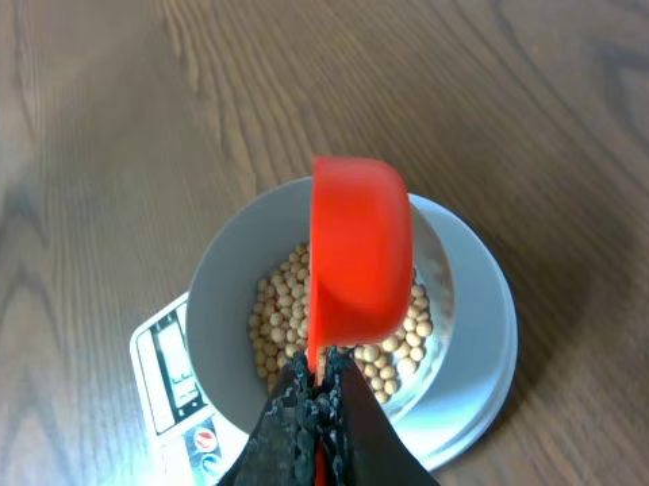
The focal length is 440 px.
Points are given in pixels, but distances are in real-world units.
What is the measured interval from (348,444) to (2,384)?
14.94 inches

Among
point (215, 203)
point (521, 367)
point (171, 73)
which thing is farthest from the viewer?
point (171, 73)

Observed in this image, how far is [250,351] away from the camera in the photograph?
22.7 centimetres

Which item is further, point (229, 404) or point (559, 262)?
point (559, 262)

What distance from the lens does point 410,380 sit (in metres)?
0.197

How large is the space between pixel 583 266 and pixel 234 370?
0.187 m

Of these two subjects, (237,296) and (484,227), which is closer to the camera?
(237,296)

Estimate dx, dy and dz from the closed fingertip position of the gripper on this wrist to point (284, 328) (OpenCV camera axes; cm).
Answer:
(-1.6, 0.9, 12.4)

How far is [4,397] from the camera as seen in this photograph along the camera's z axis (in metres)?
0.325

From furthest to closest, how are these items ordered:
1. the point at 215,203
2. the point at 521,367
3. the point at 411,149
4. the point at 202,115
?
the point at 202,115 → the point at 215,203 → the point at 411,149 → the point at 521,367

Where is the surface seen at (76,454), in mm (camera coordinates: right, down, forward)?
(-166, 142, 286)

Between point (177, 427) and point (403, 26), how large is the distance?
329mm

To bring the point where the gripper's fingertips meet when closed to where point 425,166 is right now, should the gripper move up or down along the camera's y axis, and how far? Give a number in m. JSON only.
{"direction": "up", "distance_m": 0.084}

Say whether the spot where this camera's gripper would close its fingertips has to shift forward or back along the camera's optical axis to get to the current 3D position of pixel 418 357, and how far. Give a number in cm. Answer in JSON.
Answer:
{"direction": "forward", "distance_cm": 10.4}

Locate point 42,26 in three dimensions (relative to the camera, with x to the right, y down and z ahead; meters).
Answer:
(-0.369, -0.284, 0.552)

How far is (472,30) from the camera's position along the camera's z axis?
32.3 cm

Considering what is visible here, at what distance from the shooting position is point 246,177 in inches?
13.18

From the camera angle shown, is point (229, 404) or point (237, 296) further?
point (237, 296)

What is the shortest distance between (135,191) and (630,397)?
1.189 ft

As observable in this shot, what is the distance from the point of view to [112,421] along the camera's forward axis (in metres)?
0.287

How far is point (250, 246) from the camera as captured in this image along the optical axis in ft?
0.742

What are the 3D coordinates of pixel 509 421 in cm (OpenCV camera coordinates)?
(9.0, 8.7, 21.7)

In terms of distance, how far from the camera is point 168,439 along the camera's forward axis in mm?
252

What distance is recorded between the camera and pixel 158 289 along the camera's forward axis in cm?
31.8

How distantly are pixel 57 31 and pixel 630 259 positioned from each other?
2.102 ft

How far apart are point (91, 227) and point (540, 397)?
0.352 meters

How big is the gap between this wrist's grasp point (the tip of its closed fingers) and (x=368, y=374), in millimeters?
112
